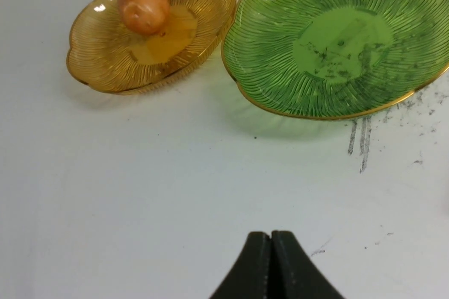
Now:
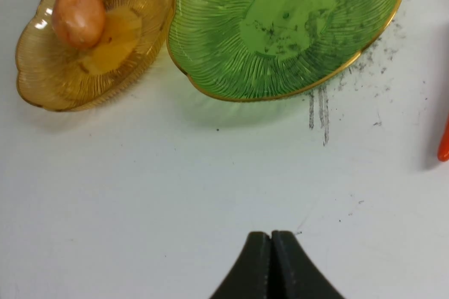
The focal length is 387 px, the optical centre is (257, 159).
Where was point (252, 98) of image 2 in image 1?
[296, 114]
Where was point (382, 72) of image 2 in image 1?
[429, 114]
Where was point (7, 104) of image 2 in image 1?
[49, 77]
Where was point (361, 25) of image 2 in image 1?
[415, 66]
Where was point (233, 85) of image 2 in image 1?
[279, 98]
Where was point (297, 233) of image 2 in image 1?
[319, 254]
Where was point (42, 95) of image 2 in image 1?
[89, 74]
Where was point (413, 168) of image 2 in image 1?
[448, 211]
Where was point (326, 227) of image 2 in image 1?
[350, 254]
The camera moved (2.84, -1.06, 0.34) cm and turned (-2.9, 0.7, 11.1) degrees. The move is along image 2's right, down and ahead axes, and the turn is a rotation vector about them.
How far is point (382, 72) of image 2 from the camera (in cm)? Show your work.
In image 1: (429, 114)
Lens distortion: small
Corrected for the turn = (429, 114) rotated by (2.9, -0.7, -11.1) degrees = (411, 62)
Disparity in x = 411 - 382 = 29 px
Pixels from centre = 411 - 257 = 154 px
Depth = (focal length * move right - pixels from centre * move ahead) / disparity = (387 * 2.84 - 154 * 0.34) / 29 = (1099.08 - 52.36) / 29 = 1046.72 / 29 = 36.1 cm
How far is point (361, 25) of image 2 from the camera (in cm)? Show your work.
In image 1: (415, 66)
Lens distortion: small
Corrected for the turn = (415, 66) rotated by (2.9, -0.7, -11.1) degrees = (389, 17)
Disparity in x = 389 - 361 = 28 px
Pixels from centre = 389 - 257 = 132 px
Depth = (focal length * move right - pixels from centre * move ahead) / disparity = (387 * 2.84 - 132 * 0.34) / 28 = (1099.08 - 44.88) / 28 = 1054.2 / 28 = 37.6 cm
